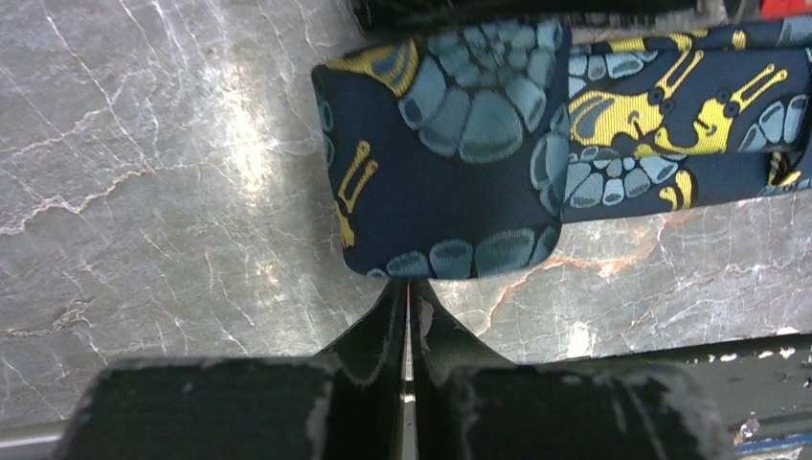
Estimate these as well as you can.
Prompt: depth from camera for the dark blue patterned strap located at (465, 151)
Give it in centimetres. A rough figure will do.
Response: 9

